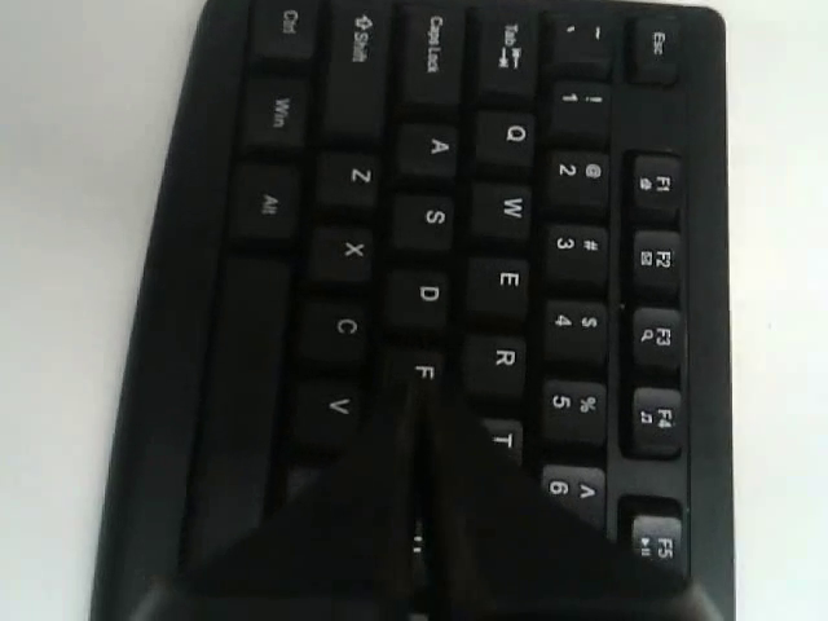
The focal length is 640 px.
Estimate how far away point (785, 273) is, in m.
0.177
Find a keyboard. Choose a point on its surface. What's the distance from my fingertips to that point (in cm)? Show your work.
Where the fingertips would meet: pixel (422, 463), depth ≈ 12.0 cm
Keyboard: pixel (458, 194), depth ≈ 15.8 cm
Ahead = object depth - fingertip depth = 15.8 - 12.0 = 3.8 cm
Right of the fingertips ≈ 1.0 cm
Down from the fingertips ≈ -5.6 cm
Distance = √(ahead² + right² + down²) = √(3.8² + 1.0² + (-5.6)²) = 6.8 cm
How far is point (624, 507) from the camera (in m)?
0.144
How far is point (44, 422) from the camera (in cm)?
16.0
